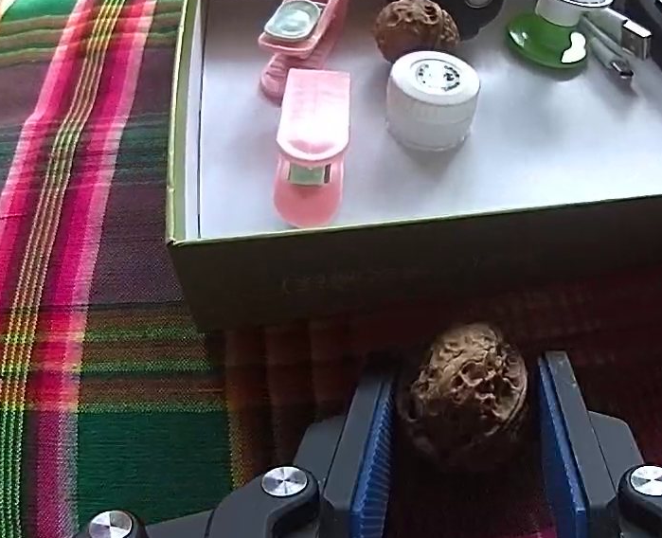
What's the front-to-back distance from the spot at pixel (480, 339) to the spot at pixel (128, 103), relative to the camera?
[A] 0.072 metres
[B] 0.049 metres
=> [A]
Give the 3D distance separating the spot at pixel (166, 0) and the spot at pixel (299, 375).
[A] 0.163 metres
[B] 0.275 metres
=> [A]
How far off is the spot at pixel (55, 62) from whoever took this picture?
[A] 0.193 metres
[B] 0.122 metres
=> [A]
